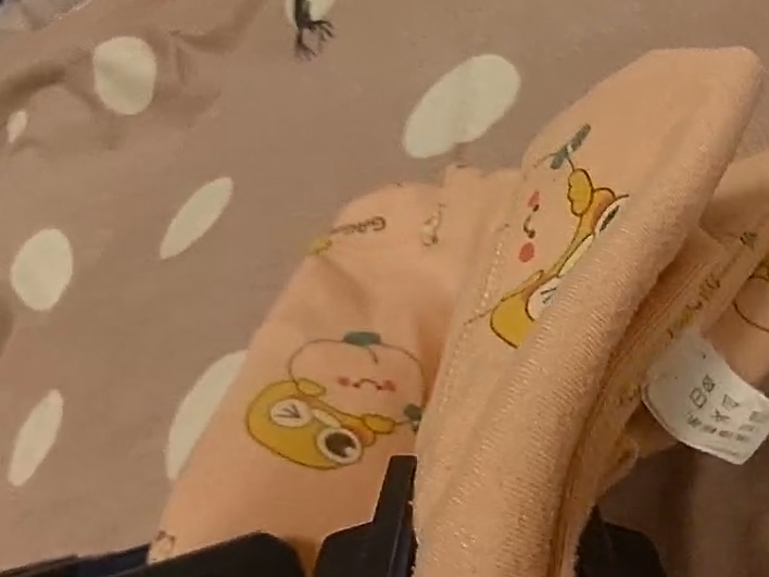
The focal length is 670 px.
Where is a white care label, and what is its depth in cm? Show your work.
Pixel: (694, 396)
Edges: (676, 438), (735, 373)
Size in the image = √((735 − 676)² + (438 − 373)²) = 88 px
Actual size ≈ 1.6 cm
Depth = focal length × actual size ÷ size in the image = 670 × 1.6 ÷ 88 = 12.2 cm
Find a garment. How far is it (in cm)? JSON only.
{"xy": [597, 278], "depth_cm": 9.3}
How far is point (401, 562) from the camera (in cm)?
8.8
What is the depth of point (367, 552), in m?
0.089
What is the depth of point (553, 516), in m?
0.086
